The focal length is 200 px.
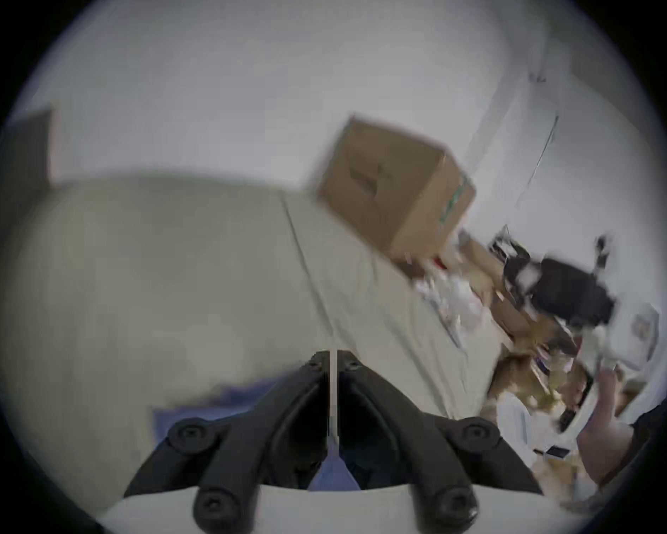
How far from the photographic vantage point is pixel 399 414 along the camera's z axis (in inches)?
2.16

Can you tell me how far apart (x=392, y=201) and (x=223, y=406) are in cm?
83.6

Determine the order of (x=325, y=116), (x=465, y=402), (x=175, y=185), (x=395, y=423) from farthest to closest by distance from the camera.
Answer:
(x=325, y=116), (x=175, y=185), (x=465, y=402), (x=395, y=423)

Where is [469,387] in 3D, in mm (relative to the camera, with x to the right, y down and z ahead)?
(372, 329, 403)

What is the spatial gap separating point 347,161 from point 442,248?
73.3cm

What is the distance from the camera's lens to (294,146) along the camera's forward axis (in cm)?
88.6

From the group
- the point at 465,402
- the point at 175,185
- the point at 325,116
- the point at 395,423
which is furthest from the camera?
the point at 325,116

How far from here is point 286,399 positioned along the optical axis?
64 mm

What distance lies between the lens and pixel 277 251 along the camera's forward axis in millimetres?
548

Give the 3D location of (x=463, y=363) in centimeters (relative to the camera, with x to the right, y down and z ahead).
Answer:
(39.3, 29.0, 48.0)

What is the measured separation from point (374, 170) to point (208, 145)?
2.494ft

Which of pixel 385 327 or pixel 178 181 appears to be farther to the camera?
pixel 178 181

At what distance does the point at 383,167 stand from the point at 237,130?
67.6 cm

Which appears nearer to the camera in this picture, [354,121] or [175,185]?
[175,185]

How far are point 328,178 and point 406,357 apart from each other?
1016 millimetres

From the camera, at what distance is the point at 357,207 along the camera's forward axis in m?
0.932

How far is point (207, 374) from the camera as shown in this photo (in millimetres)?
228

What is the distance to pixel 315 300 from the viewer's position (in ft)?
1.500

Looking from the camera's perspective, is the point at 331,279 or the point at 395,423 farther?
the point at 331,279

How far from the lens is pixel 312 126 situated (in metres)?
0.857

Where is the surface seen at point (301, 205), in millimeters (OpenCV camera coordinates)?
(-157, -304, 949)

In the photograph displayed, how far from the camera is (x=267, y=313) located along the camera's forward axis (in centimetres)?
37.0

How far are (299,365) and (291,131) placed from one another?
986mm
